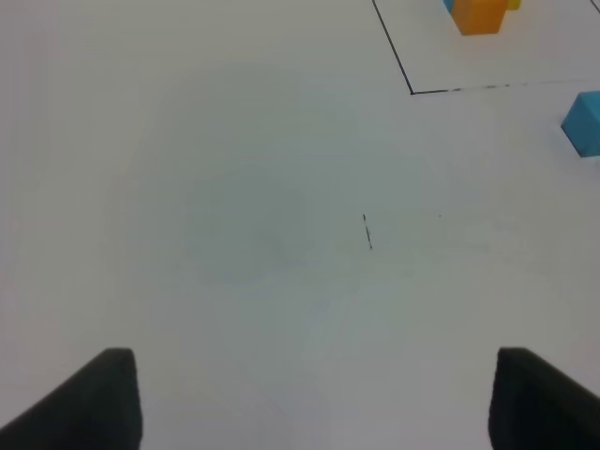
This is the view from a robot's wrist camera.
[request] you're the gripper. is the blue block seen at 582,122 less than 1m from your fingertips?
[1] Yes
[2] No
[reply] 1
